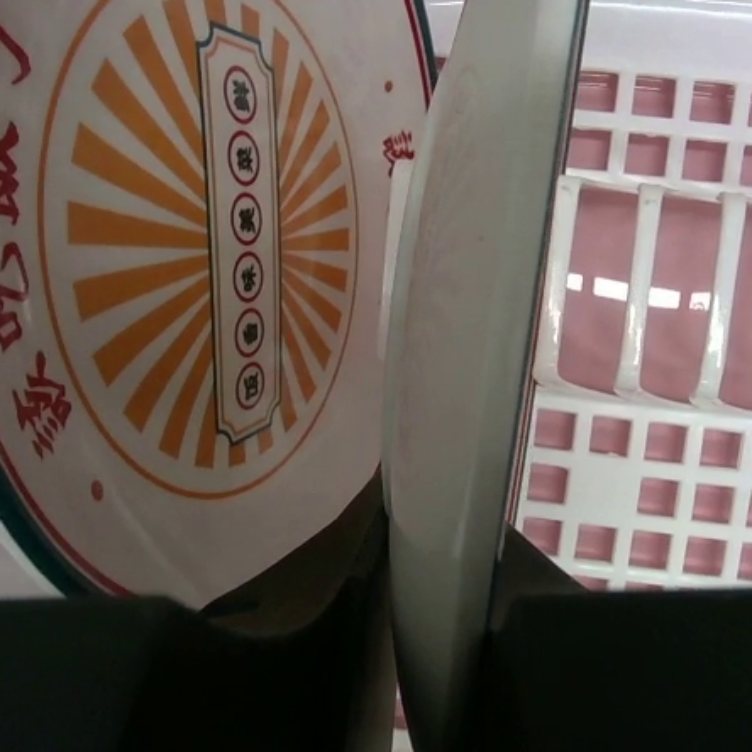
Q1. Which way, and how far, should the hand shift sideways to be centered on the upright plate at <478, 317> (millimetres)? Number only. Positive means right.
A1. 8

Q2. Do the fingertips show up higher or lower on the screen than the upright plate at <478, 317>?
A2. lower

